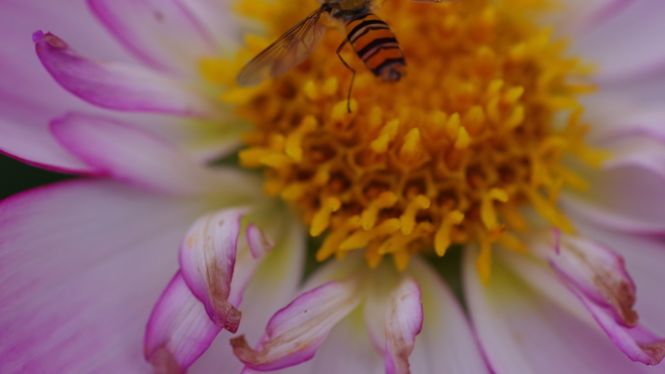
The scene depth at the curled petal at pixel column 586, row 310 is 8.5 cm.
